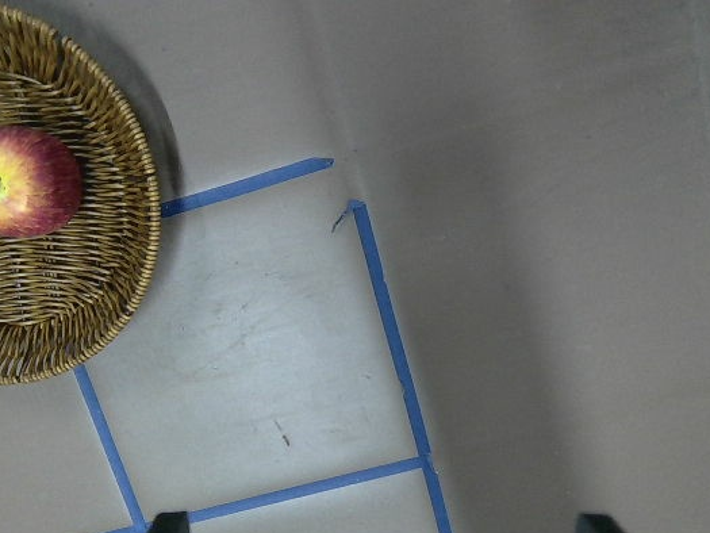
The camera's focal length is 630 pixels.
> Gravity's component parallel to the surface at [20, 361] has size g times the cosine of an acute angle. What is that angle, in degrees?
about 55 degrees
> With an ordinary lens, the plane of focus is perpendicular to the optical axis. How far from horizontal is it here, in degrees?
about 8 degrees
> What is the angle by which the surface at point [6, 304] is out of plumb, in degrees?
about 88 degrees
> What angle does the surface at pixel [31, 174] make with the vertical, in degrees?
about 56 degrees
